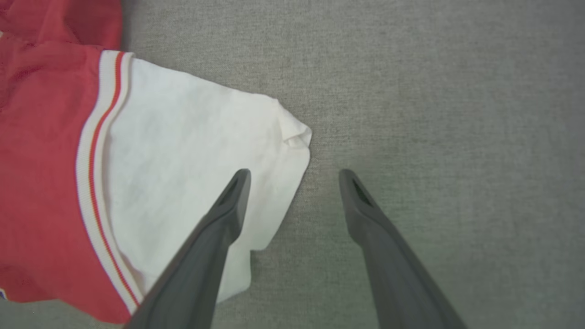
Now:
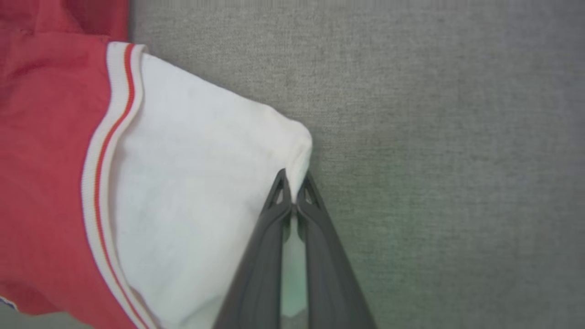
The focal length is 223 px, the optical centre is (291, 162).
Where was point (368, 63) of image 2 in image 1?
[325, 68]
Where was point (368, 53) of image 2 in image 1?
[325, 60]
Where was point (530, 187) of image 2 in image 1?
[465, 163]
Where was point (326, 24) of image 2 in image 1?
[291, 38]
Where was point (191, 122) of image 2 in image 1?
[177, 116]
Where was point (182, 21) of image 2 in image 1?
[172, 37]
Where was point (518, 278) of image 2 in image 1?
[463, 242]
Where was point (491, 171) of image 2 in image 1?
[430, 151]
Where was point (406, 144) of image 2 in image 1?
[359, 131]
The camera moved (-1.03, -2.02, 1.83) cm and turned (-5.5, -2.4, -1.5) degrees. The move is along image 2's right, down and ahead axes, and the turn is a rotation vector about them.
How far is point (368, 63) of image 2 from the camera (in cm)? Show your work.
Same point in image 1: (325, 68)
Lens distortion: small
Corrected for the turn = (325, 68) rotated by (5.5, 2.4, 1.5) degrees = (339, 42)
Shift in x = 339 − 368 = -29 px
Pixels from centre = 339 − 291 = 48 px
Depth = (focal length × move right − pixels from centre × move ahead) ÷ shift = (223 × (-1.03) − 48 × 1.83) ÷ (-29) = (-229.69 − 87.84) ÷ (-29) = -317.53 ÷ (-29) = 10.9 cm
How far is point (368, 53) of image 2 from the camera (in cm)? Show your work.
Same point in image 1: (325, 60)
Lens distortion: small
Corrected for the turn = (325, 60) rotated by (5.5, 2.4, 1.5) degrees = (340, 33)
Shift in x = 340 − 368 = -28 px
Pixels from centre = 340 − 291 = 49 px
Depth = (focal length × move right − pixels from centre × move ahead) ÷ shift = (223 × (-1.03) − 49 × 1.83) ÷ (-28) = (-229.69 − 89.67) ÷ (-28) = -319.36 ÷ (-28) = 11.4 cm
